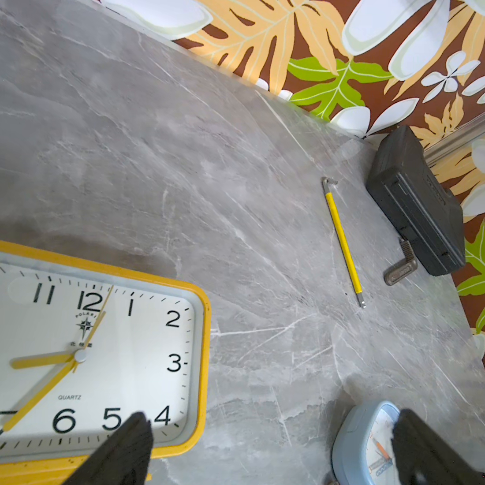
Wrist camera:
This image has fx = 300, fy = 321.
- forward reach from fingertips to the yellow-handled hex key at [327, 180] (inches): 15.3
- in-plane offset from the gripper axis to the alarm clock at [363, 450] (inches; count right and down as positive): (3.2, 6.8)
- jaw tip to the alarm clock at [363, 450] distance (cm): 21.8
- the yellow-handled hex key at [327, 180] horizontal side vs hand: right
